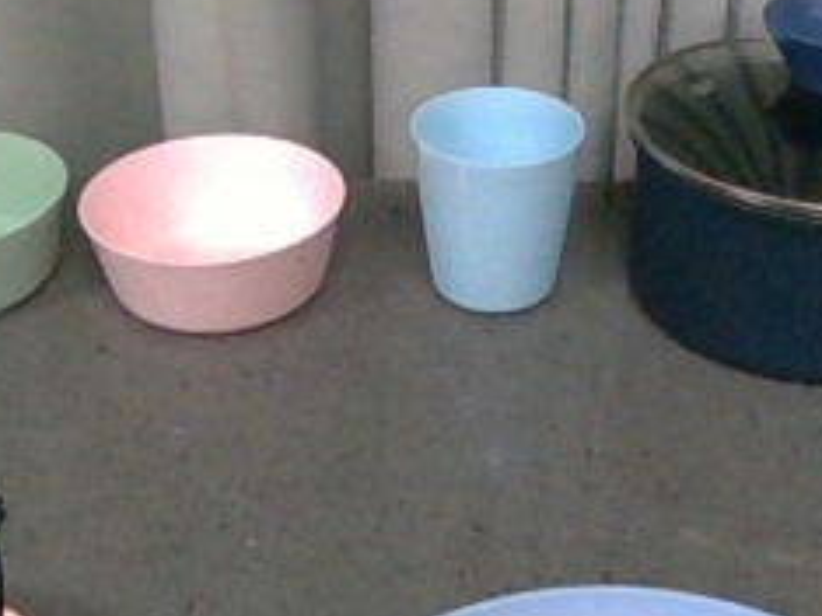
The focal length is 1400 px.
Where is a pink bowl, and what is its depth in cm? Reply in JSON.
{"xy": [211, 232], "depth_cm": 65.7}
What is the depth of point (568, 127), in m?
0.615
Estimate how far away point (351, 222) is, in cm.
68.2
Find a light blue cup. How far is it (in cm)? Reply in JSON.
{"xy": [473, 222], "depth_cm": 59.1}
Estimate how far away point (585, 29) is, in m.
0.674
